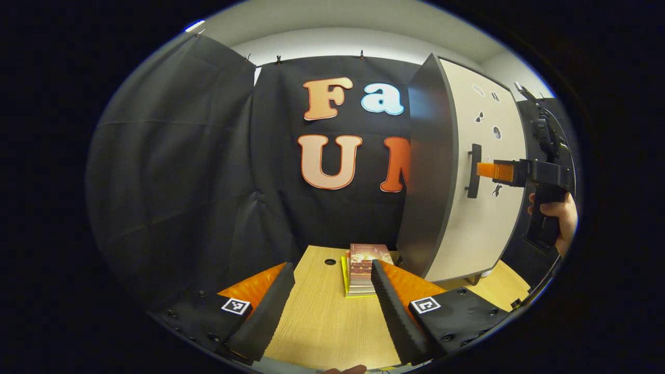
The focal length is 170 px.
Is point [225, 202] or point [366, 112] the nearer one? The closer one is point [225, 202].
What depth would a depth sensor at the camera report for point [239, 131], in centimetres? That's 71.4 centimetres.
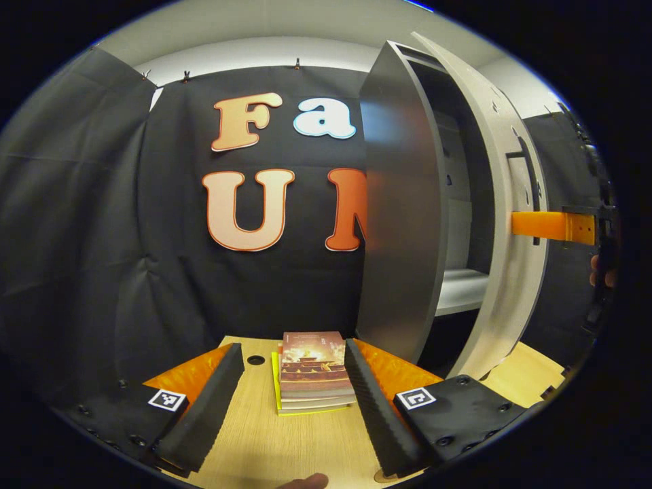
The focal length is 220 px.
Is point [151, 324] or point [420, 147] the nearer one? The closer one is point [420, 147].
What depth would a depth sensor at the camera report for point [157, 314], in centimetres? That's 60.6 centimetres.
